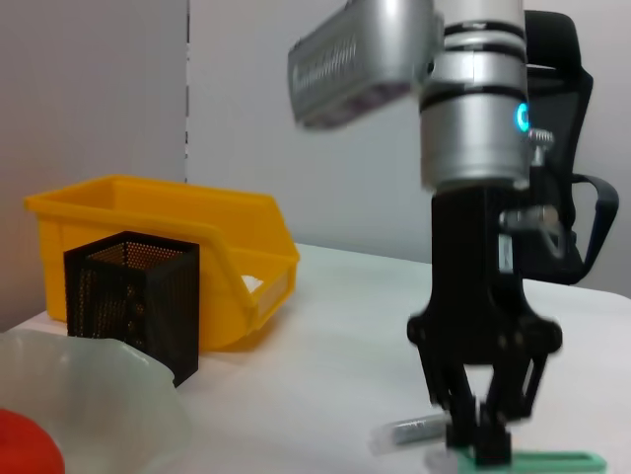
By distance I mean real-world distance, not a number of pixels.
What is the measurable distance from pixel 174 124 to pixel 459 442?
0.64 metres

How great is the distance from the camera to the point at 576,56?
2089 millimetres

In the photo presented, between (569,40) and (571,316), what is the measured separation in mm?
1705

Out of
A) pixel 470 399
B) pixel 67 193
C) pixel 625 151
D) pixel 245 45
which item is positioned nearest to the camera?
pixel 470 399

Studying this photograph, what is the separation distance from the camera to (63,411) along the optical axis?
405mm

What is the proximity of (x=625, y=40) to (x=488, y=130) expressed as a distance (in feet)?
7.30

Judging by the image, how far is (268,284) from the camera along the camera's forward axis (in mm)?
534

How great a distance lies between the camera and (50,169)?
24.39 inches

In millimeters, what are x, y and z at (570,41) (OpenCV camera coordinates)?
(894, -675, 2075)

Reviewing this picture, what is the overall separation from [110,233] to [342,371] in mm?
230

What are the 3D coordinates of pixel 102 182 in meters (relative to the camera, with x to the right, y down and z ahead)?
(-0.212, -0.058, 0.619)

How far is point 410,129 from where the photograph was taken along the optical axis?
82.7cm

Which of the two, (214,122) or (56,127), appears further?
(214,122)

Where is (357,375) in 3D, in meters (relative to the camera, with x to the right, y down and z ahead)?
(0.041, 0.116, 0.511)

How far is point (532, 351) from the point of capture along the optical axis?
305 mm

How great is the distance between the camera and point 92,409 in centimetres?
40.1

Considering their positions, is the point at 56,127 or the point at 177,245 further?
the point at 56,127

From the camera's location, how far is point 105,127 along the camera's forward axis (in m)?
0.69

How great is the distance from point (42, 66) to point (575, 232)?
2009 millimetres

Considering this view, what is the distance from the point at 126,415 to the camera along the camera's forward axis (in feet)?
1.26

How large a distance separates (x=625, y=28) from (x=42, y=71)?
216.8cm

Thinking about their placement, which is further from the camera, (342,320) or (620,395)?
(342,320)

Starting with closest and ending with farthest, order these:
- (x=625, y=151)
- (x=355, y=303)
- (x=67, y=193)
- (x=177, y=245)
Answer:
(x=177, y=245), (x=67, y=193), (x=355, y=303), (x=625, y=151)
